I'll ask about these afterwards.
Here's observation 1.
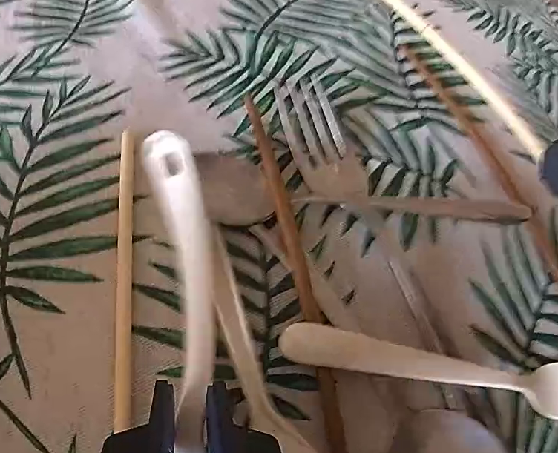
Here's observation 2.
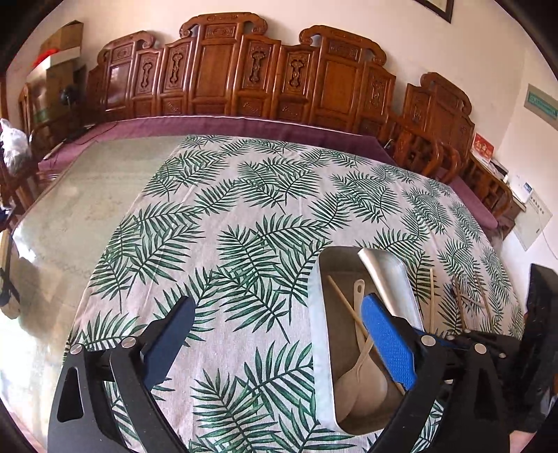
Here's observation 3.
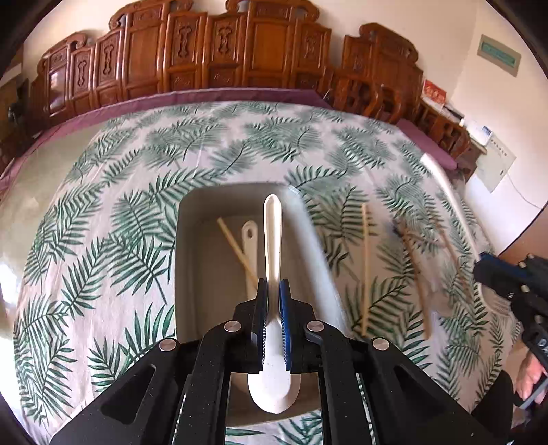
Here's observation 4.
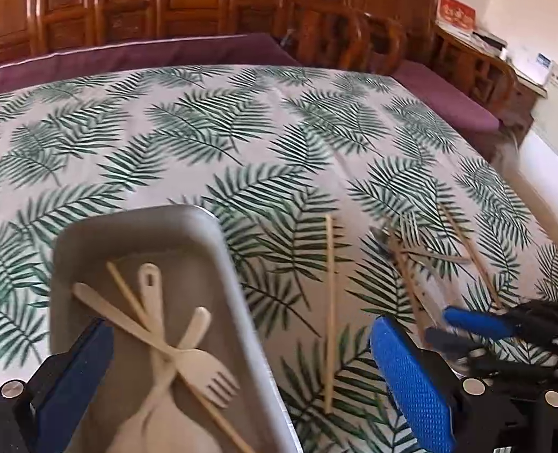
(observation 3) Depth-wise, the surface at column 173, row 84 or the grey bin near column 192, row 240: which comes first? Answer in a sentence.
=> In the comparison between the surface at column 173, row 84 and the grey bin near column 192, row 240, the closer to the camera is the grey bin near column 192, row 240.
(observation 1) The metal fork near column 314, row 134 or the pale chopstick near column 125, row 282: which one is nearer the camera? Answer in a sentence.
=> The metal fork near column 314, row 134 and the pale chopstick near column 125, row 282 differ in depth, and the closer of them is the pale chopstick.
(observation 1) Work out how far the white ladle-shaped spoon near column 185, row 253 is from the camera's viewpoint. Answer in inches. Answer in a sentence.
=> From where the picture was taken, the white ladle-shaped spoon near column 185, row 253 is about 6.3 inches away.
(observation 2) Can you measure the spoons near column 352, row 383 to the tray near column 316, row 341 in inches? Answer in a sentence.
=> A straight line from the spoons near column 352, row 383 to the tray near column 316, row 341 would be 2.4 inches long.
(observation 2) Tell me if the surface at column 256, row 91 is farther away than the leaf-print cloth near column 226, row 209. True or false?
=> True
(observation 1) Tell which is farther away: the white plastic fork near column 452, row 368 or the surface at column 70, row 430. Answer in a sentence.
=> From the camera's viewpoint, the farther of the white plastic fork near column 452, row 368 and the surface at column 70, row 430 is the white plastic fork near column 452, row 368.
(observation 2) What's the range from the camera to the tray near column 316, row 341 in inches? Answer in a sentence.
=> The tray near column 316, row 341 has a depth from the camera of 7.9 inches.
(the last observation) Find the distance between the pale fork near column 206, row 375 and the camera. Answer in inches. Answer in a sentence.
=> The estimated depth of the pale fork near column 206, row 375 from the camera is 7.5 inches.
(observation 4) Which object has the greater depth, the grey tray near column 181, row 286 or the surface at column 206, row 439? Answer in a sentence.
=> Of the grey tray near column 181, row 286 and the surface at column 206, row 439, the one farther from the camera is the grey tray near column 181, row 286.
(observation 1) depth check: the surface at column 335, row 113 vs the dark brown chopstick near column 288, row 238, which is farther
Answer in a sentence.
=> Of the surface at column 335, row 113 and the dark brown chopstick near column 288, row 238, the one sitting further away is the surface at column 335, row 113.
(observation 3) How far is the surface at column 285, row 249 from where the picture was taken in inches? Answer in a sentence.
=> By my estimate, the surface at column 285, row 249 is 9.2 inches from the camera.
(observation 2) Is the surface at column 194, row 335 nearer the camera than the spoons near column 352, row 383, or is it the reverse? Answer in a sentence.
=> Of the surface at column 194, row 335 and the spoons near column 352, row 383, the one in front from the camera's view is the spoons near column 352, row 383.
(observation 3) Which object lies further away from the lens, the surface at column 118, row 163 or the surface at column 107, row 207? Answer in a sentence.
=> As for the surface at column 118, row 163 and the surface at column 107, row 207, the farther away is the surface at column 118, row 163.
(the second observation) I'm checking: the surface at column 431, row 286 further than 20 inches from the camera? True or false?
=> False
